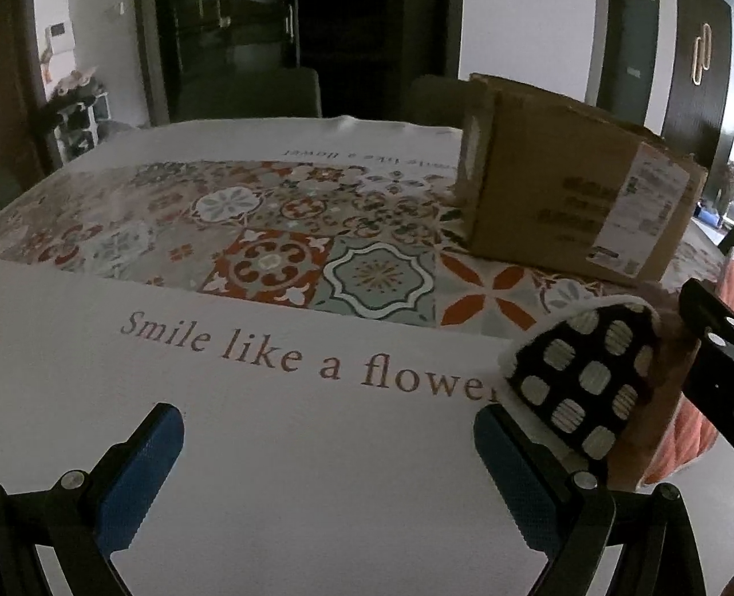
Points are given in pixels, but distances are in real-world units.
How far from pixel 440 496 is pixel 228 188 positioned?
404mm

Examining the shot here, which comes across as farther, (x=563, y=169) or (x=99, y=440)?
(x=563, y=169)

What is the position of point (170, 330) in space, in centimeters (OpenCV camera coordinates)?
(-14.1, 2.3, 22.5)

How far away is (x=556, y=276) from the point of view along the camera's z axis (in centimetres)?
30.2

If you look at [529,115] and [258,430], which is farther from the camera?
[529,115]

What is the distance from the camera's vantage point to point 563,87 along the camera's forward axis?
116.8cm

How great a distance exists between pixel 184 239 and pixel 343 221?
0.16 meters

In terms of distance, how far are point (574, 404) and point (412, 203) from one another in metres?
0.29

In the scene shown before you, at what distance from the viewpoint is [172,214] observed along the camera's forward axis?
35.2cm

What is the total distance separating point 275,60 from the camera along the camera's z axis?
1374mm

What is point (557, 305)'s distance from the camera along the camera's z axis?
0.895ft

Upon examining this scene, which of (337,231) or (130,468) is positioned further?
(337,231)

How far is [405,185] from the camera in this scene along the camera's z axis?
42.4 cm

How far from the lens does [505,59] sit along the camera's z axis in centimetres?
114.9

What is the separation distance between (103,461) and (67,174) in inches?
30.85

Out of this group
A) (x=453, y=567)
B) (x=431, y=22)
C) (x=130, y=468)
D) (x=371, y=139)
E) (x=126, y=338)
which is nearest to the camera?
(x=130, y=468)

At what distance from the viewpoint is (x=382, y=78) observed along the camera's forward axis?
4.705 feet

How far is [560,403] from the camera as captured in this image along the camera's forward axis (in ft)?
0.53

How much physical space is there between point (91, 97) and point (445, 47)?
71.60 inches

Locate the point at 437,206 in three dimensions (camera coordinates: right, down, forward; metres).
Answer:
(0.081, -0.102, 0.385)

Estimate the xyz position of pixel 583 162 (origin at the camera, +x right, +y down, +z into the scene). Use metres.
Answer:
(0.176, -0.107, 0.229)

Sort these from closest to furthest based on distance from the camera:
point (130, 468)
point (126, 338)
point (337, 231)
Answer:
point (130, 468)
point (126, 338)
point (337, 231)

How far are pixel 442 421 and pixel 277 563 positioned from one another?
0.12 m
